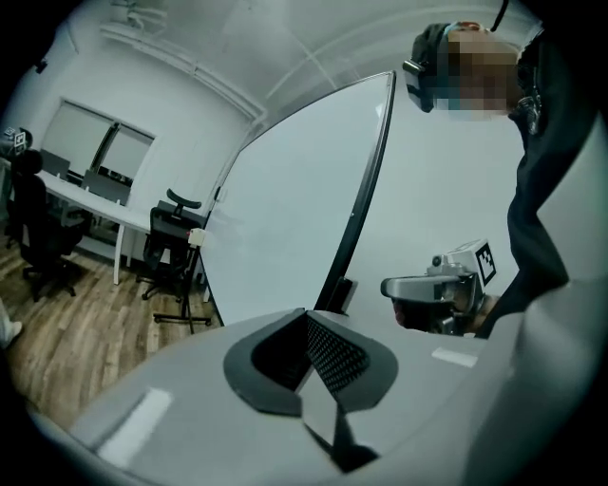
Give me the range from the camera to the spot at pixel (242, 137).
(1) 2.18 meters (2) 0.67 meters (3) 1.21 meters
1
distance from camera to the spot at pixel (225, 117)?
(1) 1.83 meters (2) 0.85 meters (3) 0.39 meters
1
Quick sanity check: the spot at pixel (240, 148) more than 4 meters out from the camera?
(1) No (2) Yes
1
Tell me how far it is between the spot at pixel (225, 117) and the spot at pixel (223, 158).
(1) 0.77 meters (2) 0.52 meters
1
